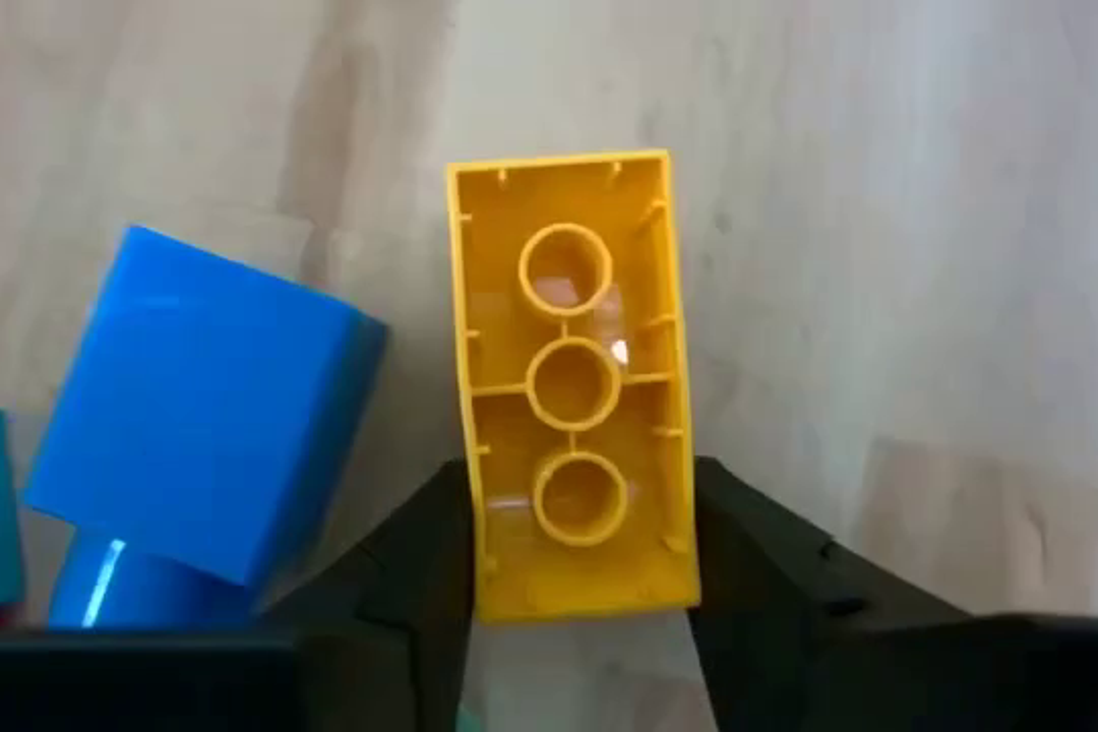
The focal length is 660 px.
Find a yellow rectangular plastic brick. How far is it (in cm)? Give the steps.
Location: (570, 324)
Endpoints: (558, 159), (588, 615)
Apparent size = √((588 - 558)² + (615 - 159)²) = 457 px
Real size ≈ 6.4 cm
Depth = focal length × real size / apparent size = 660 × 6.4 / 457 = 9.2 cm
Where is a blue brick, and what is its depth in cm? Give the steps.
Location: (194, 448)
Endpoints: (155, 553), (259, 273)
Apparent size = √((259 - 155)² + (553 - 273)²) = 299 px
Real size ≈ 3.8 cm
Depth = focal length × real size / apparent size = 660 × 3.8 / 299 = 8.4 cm
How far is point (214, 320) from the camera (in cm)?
8.3
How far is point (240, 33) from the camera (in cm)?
11.6
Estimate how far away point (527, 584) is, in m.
0.094
